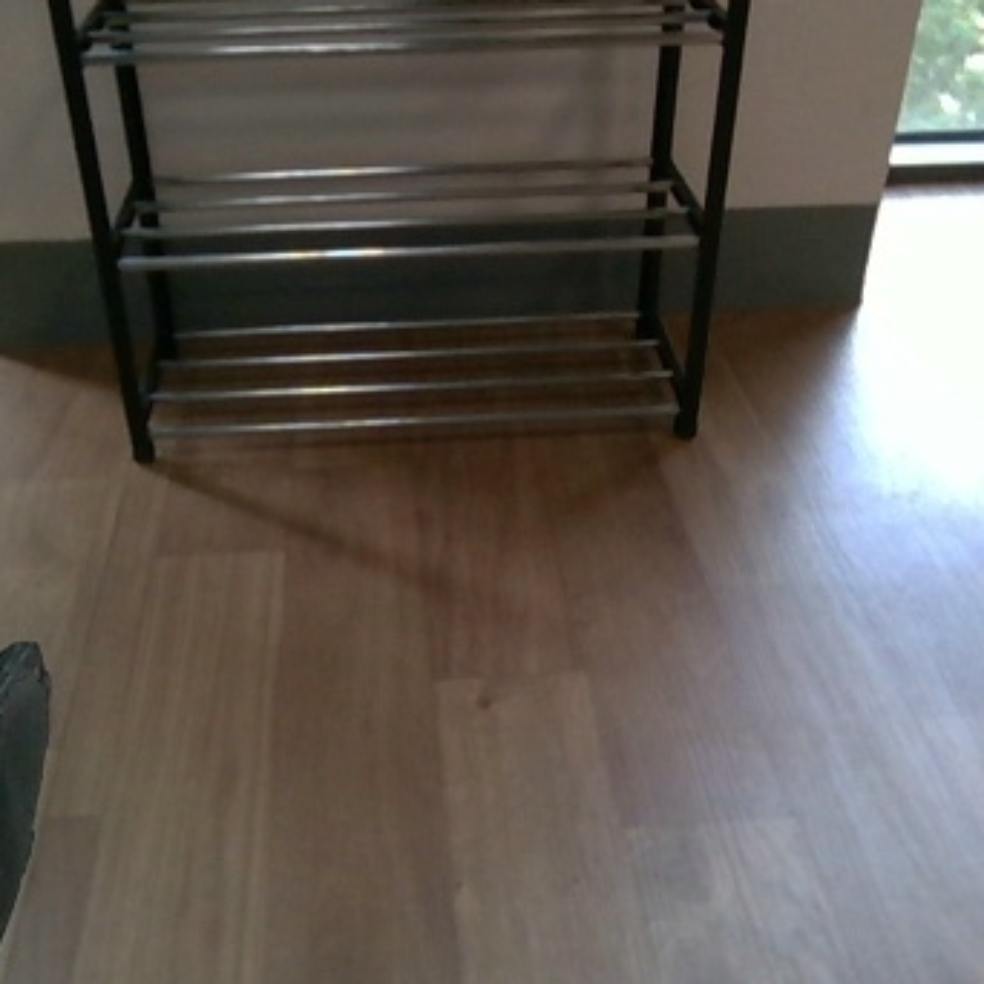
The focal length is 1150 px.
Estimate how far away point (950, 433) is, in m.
1.039
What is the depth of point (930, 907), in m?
0.639
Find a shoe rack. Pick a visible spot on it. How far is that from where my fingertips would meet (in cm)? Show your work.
Where the fingertips would meet: pixel (522, 685), depth: about 10.0 cm
Shoe rack: pixel (530, 363), depth: about 116.1 cm
Forward = object depth - fingertip depth = 116.1 - 10.0 = 106.1 cm
Right of the fingertips: about 9.1 cm
Down from the fingertips: about -8.7 cm
Total distance = sqrt(forward^2 + right^2 + down^2) = sqrt(106.1^2 + 9.1^2 + (-8.7)^2) = 106.8 cm
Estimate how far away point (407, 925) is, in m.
0.637
